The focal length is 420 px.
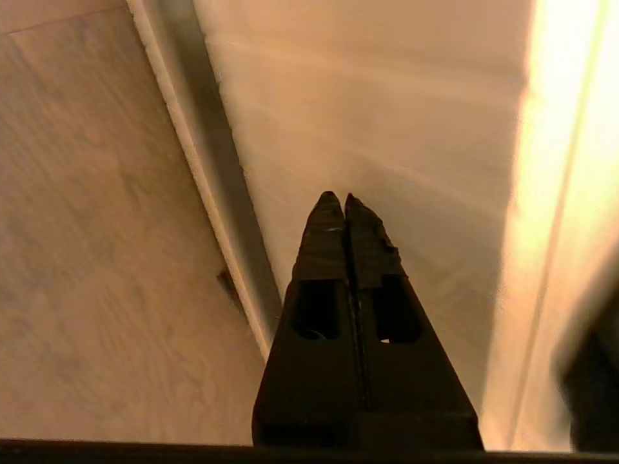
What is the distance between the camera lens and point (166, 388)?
563 millimetres

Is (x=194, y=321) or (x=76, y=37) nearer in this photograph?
(x=76, y=37)

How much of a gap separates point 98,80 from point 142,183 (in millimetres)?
108

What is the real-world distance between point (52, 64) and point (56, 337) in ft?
0.938

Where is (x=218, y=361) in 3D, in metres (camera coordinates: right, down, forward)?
(-0.132, 0.189, 0.598)

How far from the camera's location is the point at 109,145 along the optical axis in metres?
0.408

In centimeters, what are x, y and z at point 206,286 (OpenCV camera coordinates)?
(-13.5, 7.1, 54.0)

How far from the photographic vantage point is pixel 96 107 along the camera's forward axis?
1.278 feet

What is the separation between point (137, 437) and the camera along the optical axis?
0.557 metres

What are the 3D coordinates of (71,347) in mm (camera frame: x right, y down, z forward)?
(-273, 132, 468)

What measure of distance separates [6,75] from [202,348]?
389mm

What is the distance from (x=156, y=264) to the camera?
48.6 centimetres

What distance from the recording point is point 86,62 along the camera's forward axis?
37.2 cm

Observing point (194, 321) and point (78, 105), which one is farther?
point (194, 321)

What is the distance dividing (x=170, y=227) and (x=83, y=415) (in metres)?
0.266

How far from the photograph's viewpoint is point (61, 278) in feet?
1.416

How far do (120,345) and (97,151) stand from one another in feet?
0.783

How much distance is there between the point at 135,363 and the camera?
1.712 ft

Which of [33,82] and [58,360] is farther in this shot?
[58,360]

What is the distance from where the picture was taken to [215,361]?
1.948ft

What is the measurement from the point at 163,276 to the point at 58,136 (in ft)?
0.632
